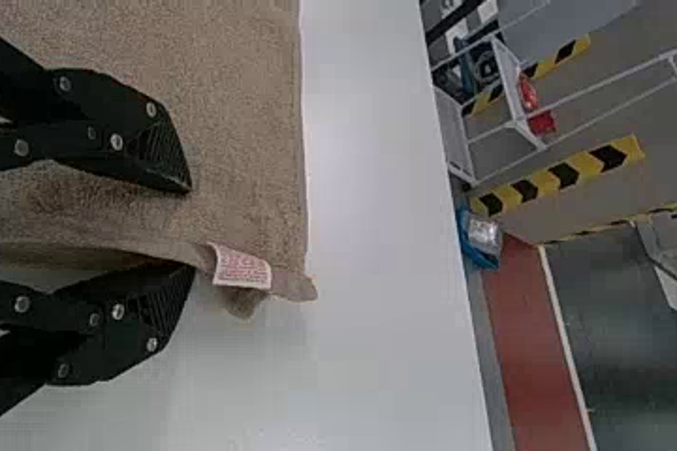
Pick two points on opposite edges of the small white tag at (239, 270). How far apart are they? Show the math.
Physical size ≈ 1.7 cm
Edge pixels: (238, 287), (241, 253)
Size in the image = √((241 − 238)² + (287 − 253)²) = 34 px
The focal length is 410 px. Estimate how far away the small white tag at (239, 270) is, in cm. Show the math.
Depth = focal length × physical size / size in the image = 410 × 1.7 / 34 = 20.5 cm
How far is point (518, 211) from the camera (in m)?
2.205
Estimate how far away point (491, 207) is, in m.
2.196
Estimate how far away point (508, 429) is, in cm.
188.3
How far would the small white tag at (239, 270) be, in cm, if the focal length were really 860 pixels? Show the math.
Depth = focal length × physical size / size in the image = 860 × 1.7 / 34 = 43.0 cm
